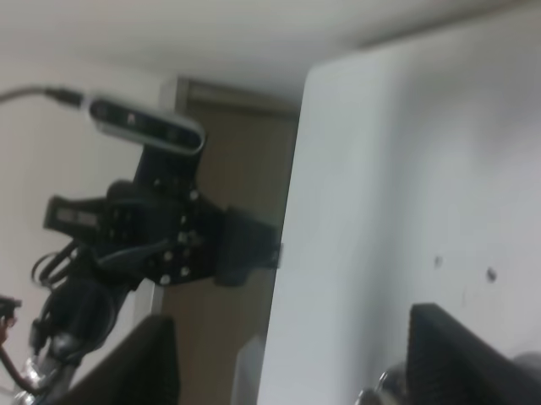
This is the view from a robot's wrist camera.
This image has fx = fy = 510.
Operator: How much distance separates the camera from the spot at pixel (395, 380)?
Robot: 19.9 in, roughly.
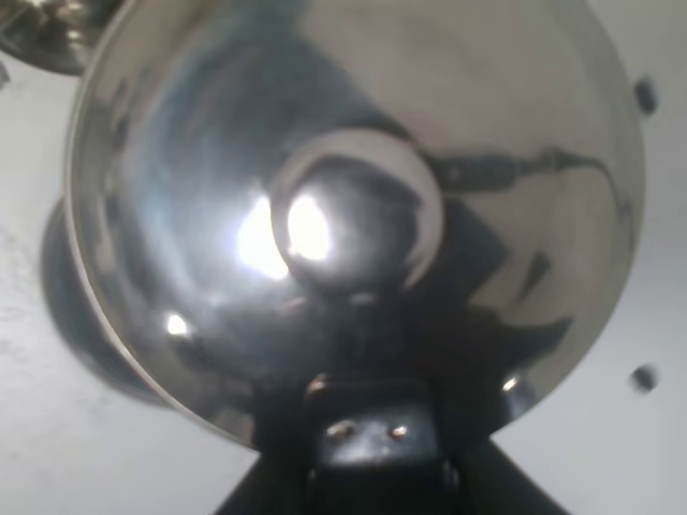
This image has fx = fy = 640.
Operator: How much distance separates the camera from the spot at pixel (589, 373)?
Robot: 9.4 in, roughly.
